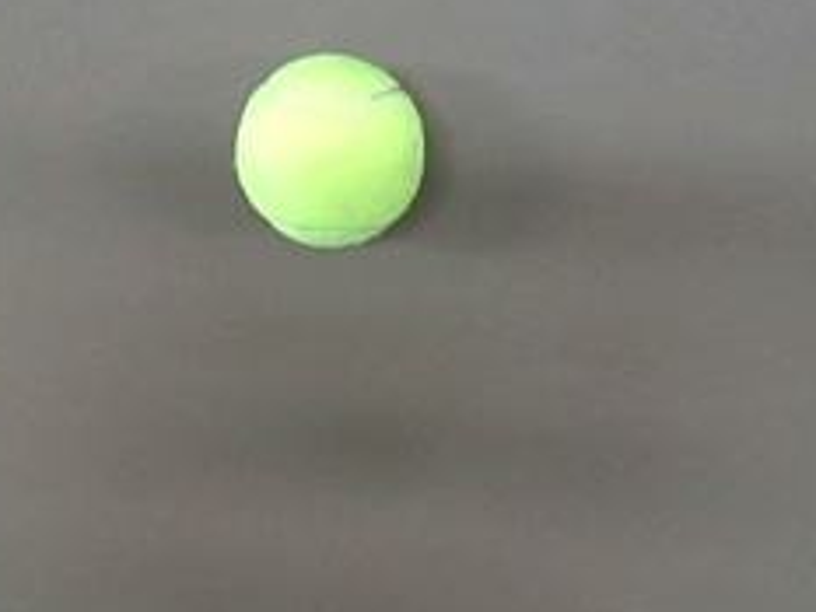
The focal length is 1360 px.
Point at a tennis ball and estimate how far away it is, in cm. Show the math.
Position in the image: (330, 155)
Opposite edges: (329, 54), (329, 246)
Size in the image = 246 - 54 = 192 px
Real size ≈ 6.6 cm
Distance from the camera = focal length × real size / size in the image = 1360 × 6.6 / 192 = 46.8 cm
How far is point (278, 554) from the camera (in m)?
0.563
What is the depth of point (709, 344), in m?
0.515
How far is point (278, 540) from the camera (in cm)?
56.1
